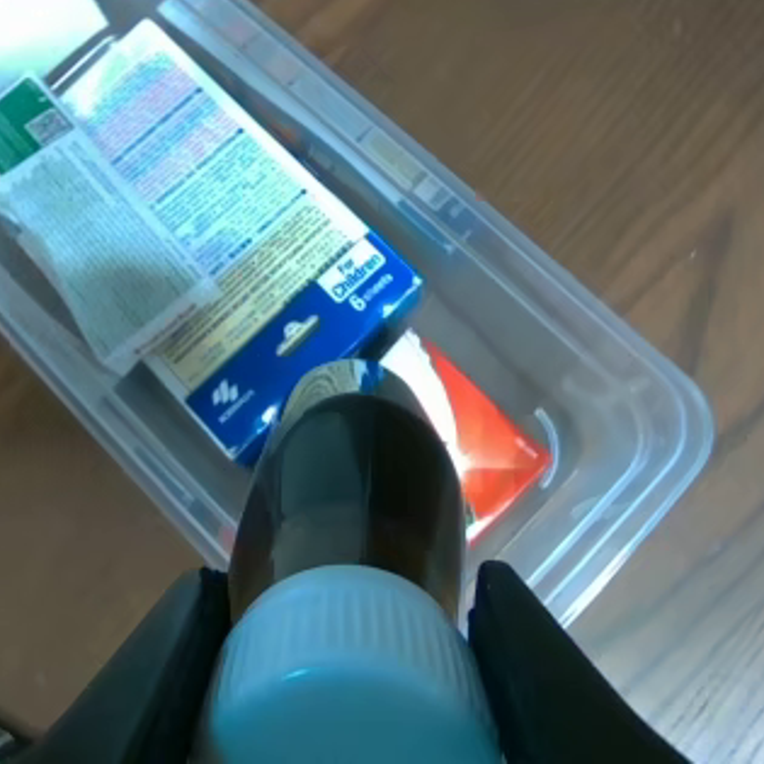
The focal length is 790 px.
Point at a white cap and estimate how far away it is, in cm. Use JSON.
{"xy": [345, 677], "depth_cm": 6.7}
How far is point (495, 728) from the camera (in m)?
0.069
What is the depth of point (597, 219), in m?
0.334
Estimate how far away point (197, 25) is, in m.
0.340
